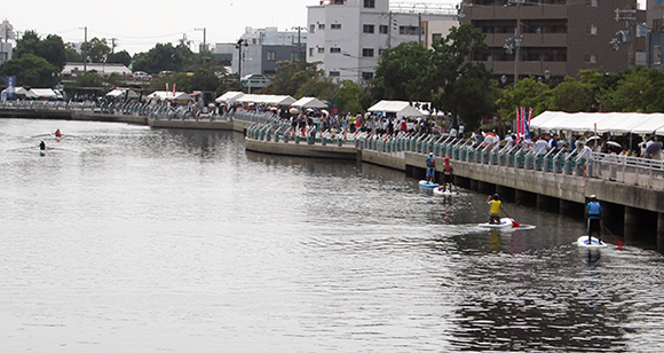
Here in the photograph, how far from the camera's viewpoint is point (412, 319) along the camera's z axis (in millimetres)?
29982

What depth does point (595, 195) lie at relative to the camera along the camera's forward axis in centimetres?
4894

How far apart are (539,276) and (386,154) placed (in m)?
43.2

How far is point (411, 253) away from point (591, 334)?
12748mm

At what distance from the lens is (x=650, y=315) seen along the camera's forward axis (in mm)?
30952

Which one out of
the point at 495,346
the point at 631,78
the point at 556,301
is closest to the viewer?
the point at 495,346

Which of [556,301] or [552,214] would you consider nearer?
[556,301]

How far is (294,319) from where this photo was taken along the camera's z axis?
29.9 meters

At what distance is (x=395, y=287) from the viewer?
34467 millimetres

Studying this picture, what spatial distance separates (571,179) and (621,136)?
12509 mm

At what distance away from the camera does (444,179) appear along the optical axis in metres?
61.9

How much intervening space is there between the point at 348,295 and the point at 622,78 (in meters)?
51.1

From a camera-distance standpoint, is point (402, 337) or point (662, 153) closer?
point (402, 337)

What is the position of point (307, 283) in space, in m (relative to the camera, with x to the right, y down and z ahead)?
(-0.69, 2.98, 34.94)

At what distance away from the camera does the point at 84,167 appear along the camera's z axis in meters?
79.2

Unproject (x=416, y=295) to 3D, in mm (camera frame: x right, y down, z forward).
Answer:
(2220, 3129, 33233)

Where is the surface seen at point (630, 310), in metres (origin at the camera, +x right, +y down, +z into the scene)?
(7.45, 3.34, 31.66)

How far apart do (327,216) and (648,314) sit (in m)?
22.5

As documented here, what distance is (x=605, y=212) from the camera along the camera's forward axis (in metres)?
49.5

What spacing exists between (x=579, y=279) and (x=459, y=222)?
1389cm

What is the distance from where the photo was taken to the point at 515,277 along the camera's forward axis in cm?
3638

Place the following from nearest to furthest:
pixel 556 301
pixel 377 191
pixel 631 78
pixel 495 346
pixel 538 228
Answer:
pixel 495 346, pixel 556 301, pixel 538 228, pixel 377 191, pixel 631 78

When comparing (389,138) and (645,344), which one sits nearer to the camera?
(645,344)
